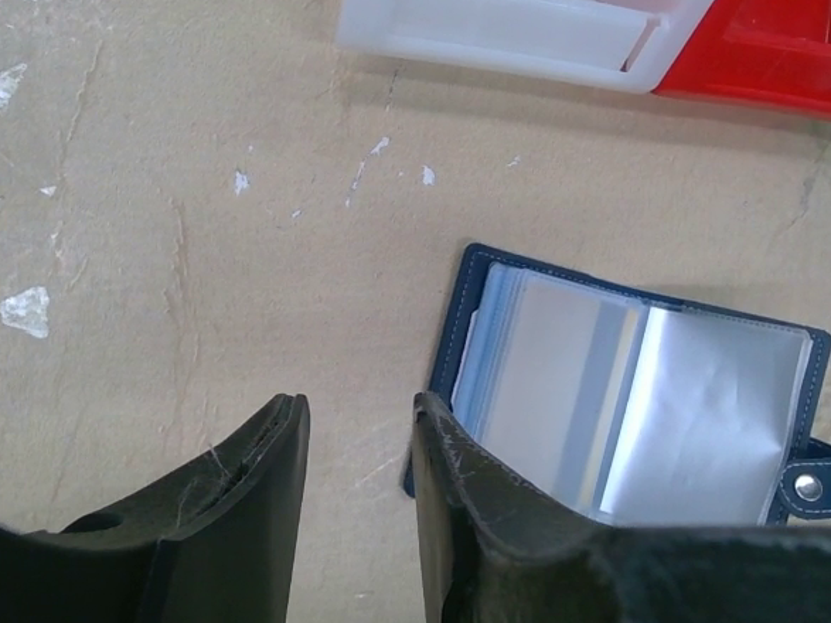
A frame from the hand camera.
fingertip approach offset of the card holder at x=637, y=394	6 cm
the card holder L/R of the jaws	right
